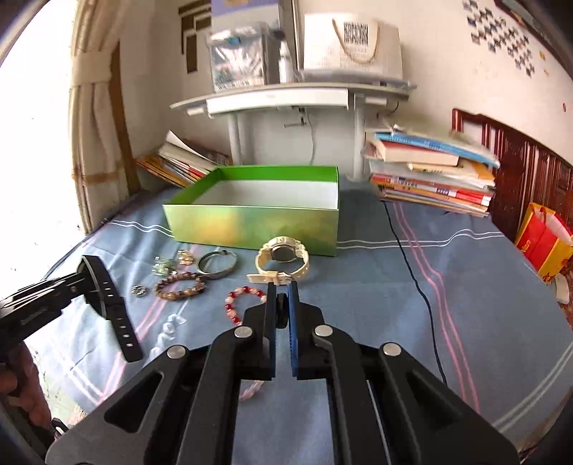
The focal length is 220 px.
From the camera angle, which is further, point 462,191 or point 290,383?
point 462,191

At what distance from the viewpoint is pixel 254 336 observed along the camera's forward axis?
0.07 m

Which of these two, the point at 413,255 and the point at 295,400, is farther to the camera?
the point at 413,255

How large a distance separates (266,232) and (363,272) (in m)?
0.14

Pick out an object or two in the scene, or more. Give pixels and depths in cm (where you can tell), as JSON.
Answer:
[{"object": "grey desk", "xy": [287, 95], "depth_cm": 31.0}, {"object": "dark wooden headboard", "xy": [530, 168]}, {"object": "curtain", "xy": [95, 118]}]

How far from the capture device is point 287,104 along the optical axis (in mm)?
320

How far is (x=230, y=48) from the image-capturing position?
36.9cm

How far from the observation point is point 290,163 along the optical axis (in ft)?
2.18

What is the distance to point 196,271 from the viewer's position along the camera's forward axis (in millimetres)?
298

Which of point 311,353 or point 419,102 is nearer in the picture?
point 311,353

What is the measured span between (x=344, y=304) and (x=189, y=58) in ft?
2.62

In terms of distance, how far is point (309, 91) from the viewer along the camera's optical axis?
11.80 inches

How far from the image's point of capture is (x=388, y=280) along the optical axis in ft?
0.84

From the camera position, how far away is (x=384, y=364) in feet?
0.18

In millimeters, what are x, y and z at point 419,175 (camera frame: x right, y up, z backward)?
(273, 115, -369)

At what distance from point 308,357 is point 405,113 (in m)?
0.68

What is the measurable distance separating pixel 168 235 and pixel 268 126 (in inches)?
16.98

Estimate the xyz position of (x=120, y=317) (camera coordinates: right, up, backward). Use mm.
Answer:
(-117, -61, -118)
